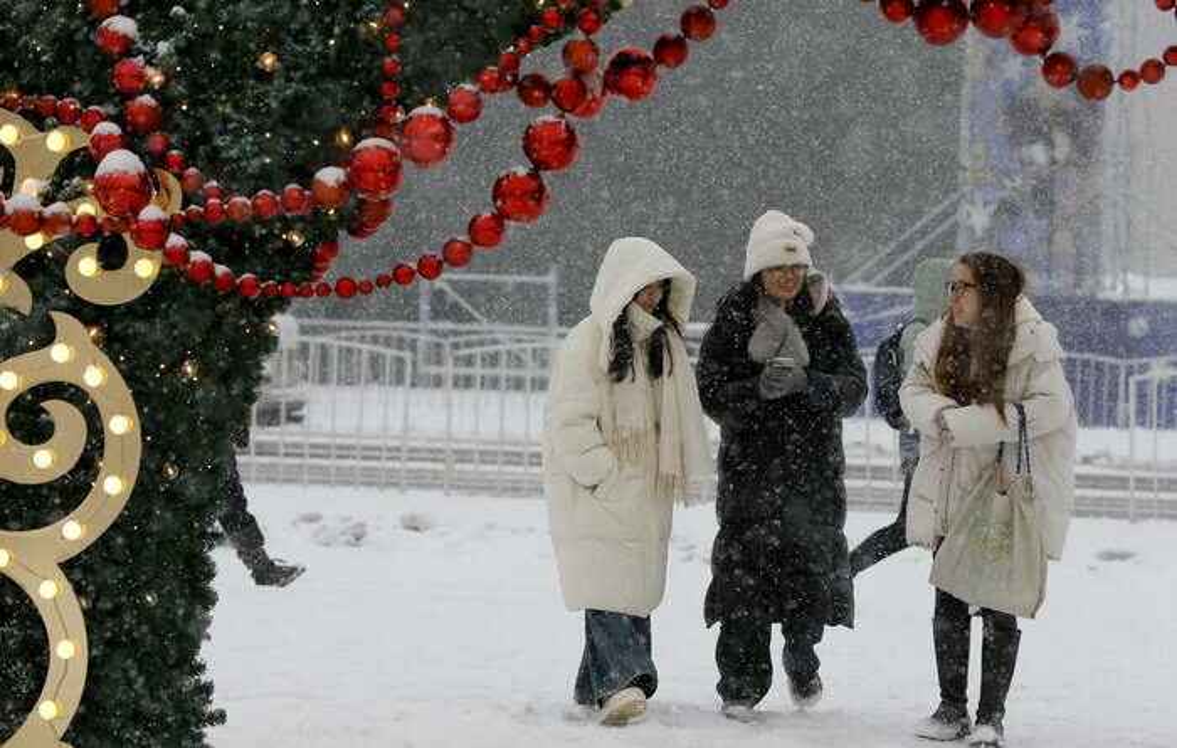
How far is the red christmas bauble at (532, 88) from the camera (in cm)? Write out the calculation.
Edges: (515, 90), (552, 90)
Physical span ≈ 5.2 cm
Span in the image = 552 - 515 = 37 px
Focal length ≈ 3220 px
Distance from the camera = focal length × physical span / span in the image = 3220 × 5.2 / 37 = 452.5 cm
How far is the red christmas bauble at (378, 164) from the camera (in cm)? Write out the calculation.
Edges: (375, 137), (375, 197)
Physical span ≈ 8.5 cm
Span in the image = 197 - 137 = 60 px
Distance from the camera = focal length × physical span / span in the image = 3220 × 8.5 / 60 = 456.2 cm
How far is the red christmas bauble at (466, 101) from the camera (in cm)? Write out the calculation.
Edges: (464, 83), (464, 124)
Physical span ≈ 5.8 cm
Span in the image = 124 - 83 = 41 px
Distance from the camera = focal length × physical span / span in the image = 3220 × 5.8 / 41 = 455.5 cm
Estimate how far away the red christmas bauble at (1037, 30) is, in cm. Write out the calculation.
Edges: (1051, 6), (1016, 51)
Physical span ≈ 7.2 cm
Span in the image = √((1051 - 1016)² + (51 - 6)²) = 57 px
Distance from the camera = focal length × physical span / span in the image = 3220 × 7.2 / 57 = 406.7 cm
